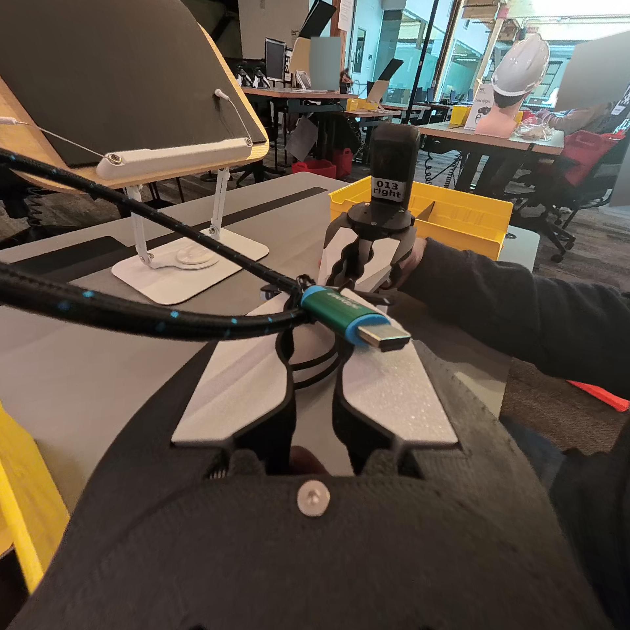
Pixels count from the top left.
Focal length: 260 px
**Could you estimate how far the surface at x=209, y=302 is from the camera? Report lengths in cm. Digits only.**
38.6

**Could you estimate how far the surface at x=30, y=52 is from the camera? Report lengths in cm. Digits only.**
26.2

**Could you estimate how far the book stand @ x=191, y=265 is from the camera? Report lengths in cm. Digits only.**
44.2

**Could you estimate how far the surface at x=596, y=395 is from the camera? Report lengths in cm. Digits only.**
113.8

